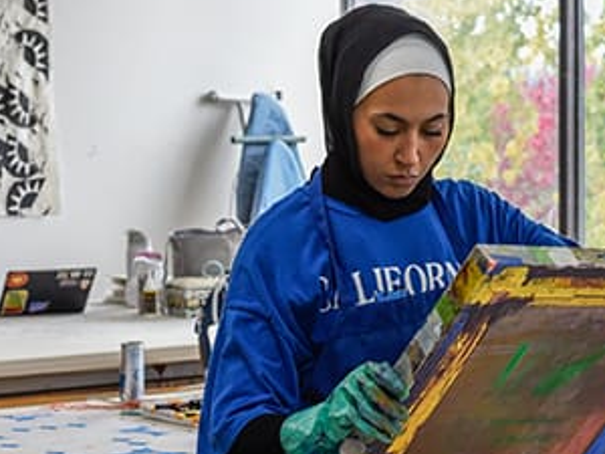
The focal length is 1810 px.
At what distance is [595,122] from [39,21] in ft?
6.79

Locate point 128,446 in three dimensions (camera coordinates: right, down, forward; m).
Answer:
(-0.30, 0.38, 3.14)

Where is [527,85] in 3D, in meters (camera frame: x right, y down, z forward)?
(0.83, -0.52, 6.78)

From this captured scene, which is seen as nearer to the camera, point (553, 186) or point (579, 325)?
point (579, 325)

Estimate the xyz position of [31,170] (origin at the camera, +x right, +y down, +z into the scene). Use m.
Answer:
(-1.01, -0.21, 6.71)

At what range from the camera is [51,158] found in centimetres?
677

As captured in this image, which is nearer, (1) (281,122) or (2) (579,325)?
(2) (579,325)

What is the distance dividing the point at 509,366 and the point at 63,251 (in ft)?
16.4

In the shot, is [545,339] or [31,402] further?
[31,402]

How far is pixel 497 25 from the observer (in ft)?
22.7

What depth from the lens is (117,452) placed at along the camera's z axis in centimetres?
307

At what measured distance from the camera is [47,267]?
6.76 metres

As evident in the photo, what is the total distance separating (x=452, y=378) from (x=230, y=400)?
335mm

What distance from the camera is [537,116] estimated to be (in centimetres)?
674

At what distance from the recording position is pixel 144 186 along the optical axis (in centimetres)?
704

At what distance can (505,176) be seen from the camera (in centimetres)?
696

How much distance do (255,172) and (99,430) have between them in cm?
382

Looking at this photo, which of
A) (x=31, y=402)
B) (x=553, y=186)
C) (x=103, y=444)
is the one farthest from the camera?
(x=553, y=186)

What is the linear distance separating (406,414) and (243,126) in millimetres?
5460

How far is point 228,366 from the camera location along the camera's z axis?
214 centimetres

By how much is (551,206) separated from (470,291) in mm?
4915

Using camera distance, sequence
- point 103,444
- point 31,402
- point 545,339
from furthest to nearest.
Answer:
point 31,402, point 103,444, point 545,339

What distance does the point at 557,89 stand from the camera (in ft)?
21.1
